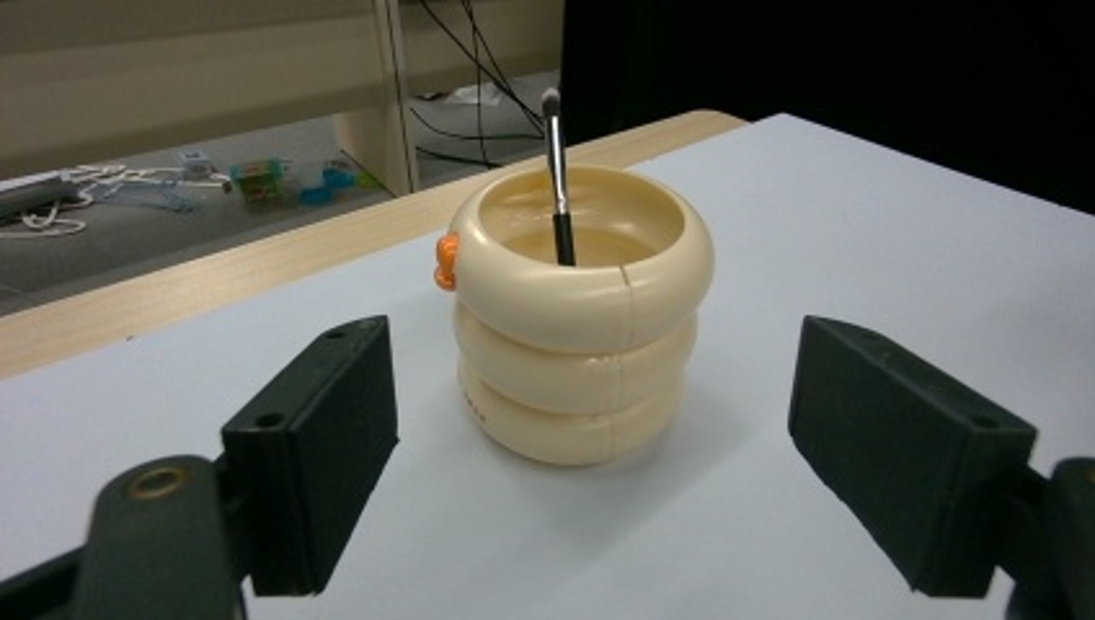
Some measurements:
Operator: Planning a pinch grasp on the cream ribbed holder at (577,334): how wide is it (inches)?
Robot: I'd put it at 4.1 in.
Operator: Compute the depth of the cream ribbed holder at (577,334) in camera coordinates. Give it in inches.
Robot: Somewhere near 7.3 in.
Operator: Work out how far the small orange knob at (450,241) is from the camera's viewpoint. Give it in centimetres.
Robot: It's about 20.6 cm away.
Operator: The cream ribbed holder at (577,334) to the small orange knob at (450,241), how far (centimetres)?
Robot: I get 6.0 cm.
